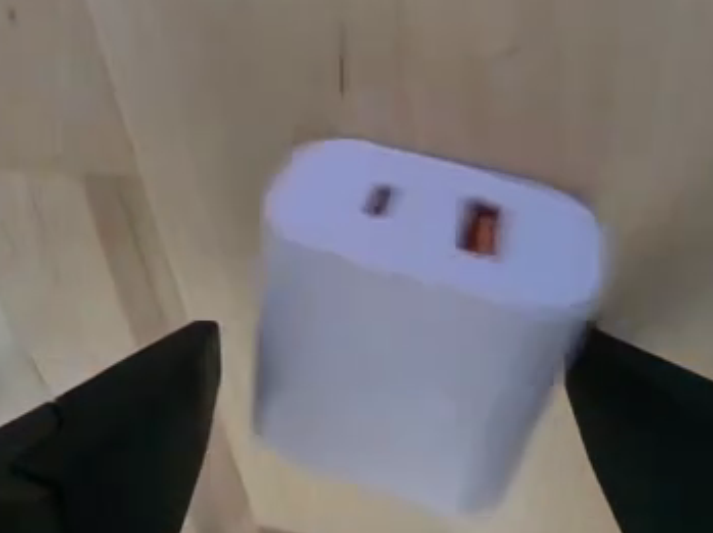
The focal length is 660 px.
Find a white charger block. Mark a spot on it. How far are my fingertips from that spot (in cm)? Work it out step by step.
Where the fingertips would meet: at (392, 353), depth: about 11.0 cm
White charger block: at (425, 344), depth: about 8.4 cm
Ahead = object depth - fingertip depth = 8.4 - 11.0 = -2.6 cm
Right of the fingertips: about 0.2 cm
Down from the fingertips: about -0.5 cm
Total distance = sqrt(ahead^2 + right^2 + down^2) = sqrt((-2.6)^2 + 0.2^2 + (-0.5)^2) = 2.7 cm
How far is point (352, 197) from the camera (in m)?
0.088
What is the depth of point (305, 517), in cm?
16.0
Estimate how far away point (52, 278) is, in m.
0.131
